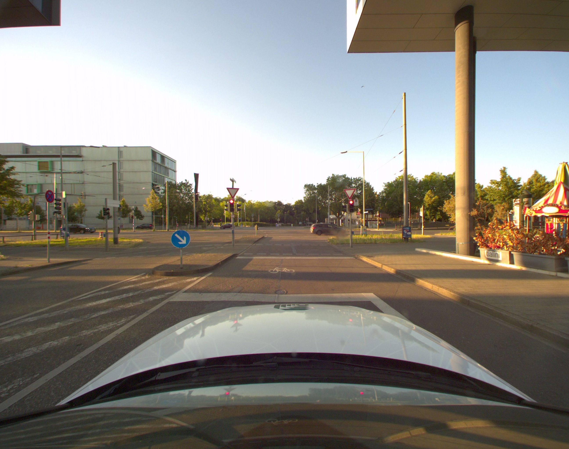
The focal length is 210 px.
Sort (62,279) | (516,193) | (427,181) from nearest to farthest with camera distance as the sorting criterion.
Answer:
(62,279)
(516,193)
(427,181)

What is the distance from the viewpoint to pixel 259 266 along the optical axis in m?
7.86

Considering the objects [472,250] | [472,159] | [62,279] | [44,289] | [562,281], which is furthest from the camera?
[472,159]

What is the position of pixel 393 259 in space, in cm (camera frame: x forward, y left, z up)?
(853, -421, -144)

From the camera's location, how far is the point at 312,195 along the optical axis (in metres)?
74.5

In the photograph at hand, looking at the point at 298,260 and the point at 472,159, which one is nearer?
the point at 298,260

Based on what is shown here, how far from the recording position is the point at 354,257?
10215mm

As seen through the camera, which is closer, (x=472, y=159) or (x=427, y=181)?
(x=472, y=159)

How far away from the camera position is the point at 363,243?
16402 mm

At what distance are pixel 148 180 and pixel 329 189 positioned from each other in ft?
189

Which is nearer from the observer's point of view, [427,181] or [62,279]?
[62,279]

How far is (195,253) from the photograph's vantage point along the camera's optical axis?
11.1 m

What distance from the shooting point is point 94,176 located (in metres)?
68.7

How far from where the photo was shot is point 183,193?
72.8 meters

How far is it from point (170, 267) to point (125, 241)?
54.7 ft

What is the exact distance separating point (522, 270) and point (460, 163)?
5.12m

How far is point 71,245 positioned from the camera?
16273mm

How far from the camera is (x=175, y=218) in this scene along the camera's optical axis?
235 feet

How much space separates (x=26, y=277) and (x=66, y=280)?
7.55 ft

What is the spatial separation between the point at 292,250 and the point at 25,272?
1136cm

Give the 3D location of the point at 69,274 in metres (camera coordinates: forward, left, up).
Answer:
(7.33, 7.54, -1.74)

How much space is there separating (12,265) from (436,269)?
53.0ft

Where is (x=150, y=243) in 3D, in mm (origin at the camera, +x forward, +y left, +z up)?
(18768, 12201, -1729)
